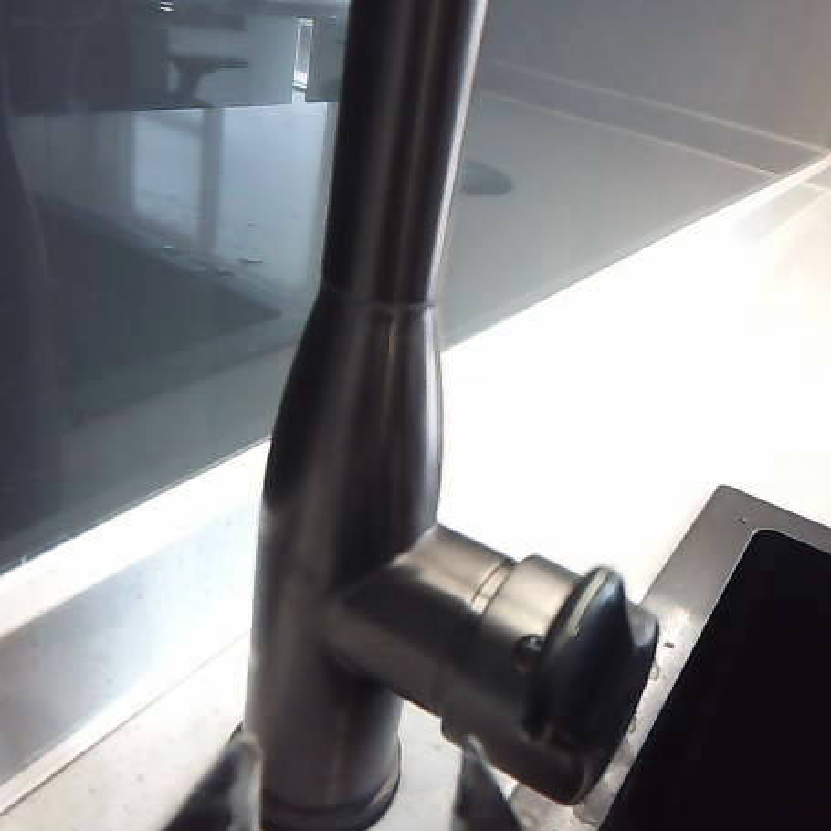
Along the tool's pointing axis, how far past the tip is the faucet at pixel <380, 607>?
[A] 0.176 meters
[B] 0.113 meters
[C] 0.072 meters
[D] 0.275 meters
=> C
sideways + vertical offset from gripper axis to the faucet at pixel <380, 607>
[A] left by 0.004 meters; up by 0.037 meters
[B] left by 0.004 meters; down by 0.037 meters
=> B
